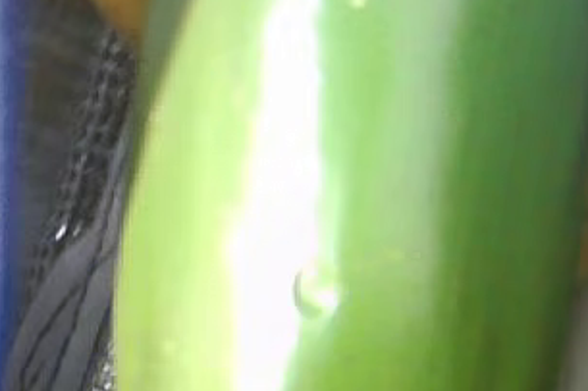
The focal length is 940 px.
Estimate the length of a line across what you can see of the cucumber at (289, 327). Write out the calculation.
True size ~ 4.6 cm
Endpoints: (116, 308), (559, 357)
Apparent size = sqrt((559 - 116)**2 + (357 - 308)**2) = 446 px
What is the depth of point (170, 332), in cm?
9.0
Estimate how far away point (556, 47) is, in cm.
8.5
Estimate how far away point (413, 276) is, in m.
0.084
